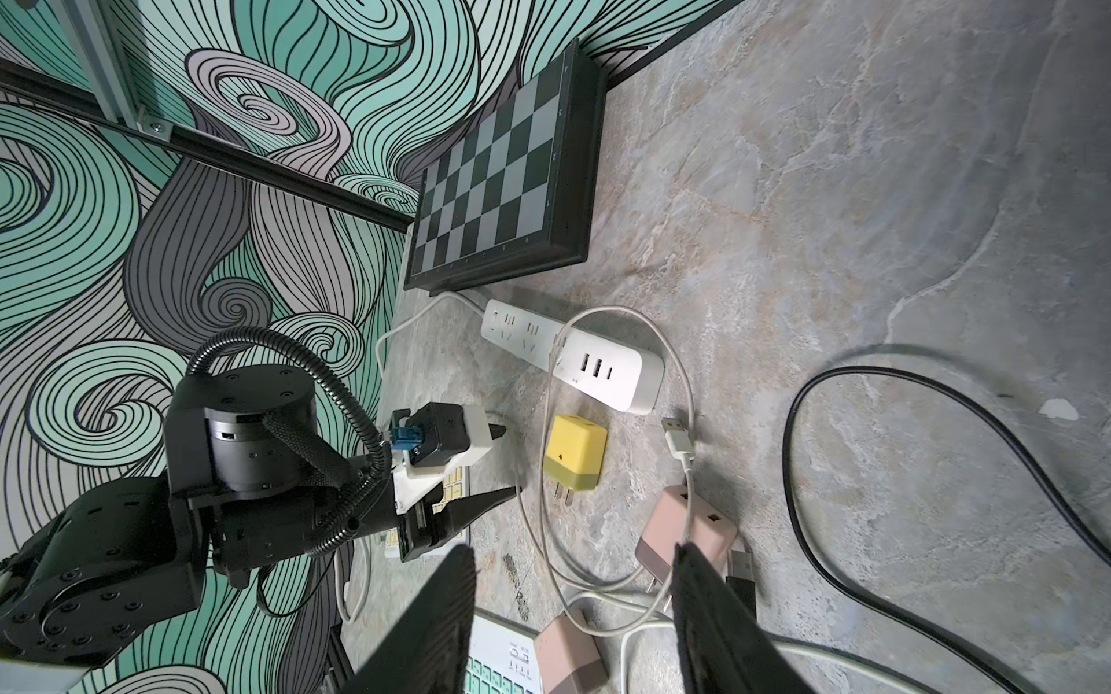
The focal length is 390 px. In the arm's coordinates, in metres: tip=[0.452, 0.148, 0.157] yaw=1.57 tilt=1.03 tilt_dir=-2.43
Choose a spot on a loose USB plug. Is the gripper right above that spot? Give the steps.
Loose USB plug: at (677, 435)
Where the gripper would land: (794, 506)
Error right in the image ≈ -0.057 m
Error up in the image ≈ 0.033 m
Image right, in the arm's axes = (cos(yaw), sin(yaw)) = (cos(1.57), sin(1.57)) = (0.001, 1.000)
Image up, in the arm's axes = (-sin(yaw), cos(yaw)) = (-1.000, 0.001)
Move = error right × image right + error up × image up = -0.057 × (0.001, 1.000) + 0.033 × (-1.000, 0.001) = (-0.033, -0.057) m
Goal = tip + move = (0.452, 0.148) + (-0.033, -0.057) = (0.419, 0.091) m
Length of the move = √((-0.033)² + (-0.057)²) = 0.066 m
Lined up (within 0.02 m)? 0.066 ≥ 0.02, so no
